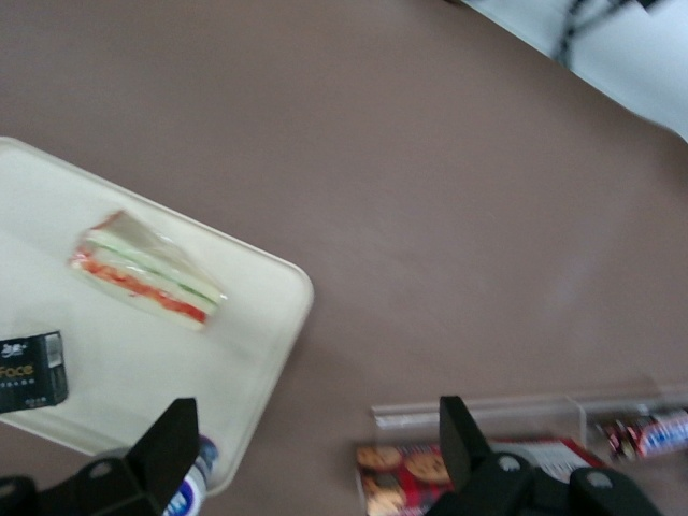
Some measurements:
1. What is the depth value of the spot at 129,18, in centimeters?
45.0 centimeters
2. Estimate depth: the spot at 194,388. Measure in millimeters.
445 millimeters
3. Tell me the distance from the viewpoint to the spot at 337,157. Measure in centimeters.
46.6 centimeters
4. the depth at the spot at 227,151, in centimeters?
45.6 centimeters
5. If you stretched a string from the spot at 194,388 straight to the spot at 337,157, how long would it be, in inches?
11.7 inches
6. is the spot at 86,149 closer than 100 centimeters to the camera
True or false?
true
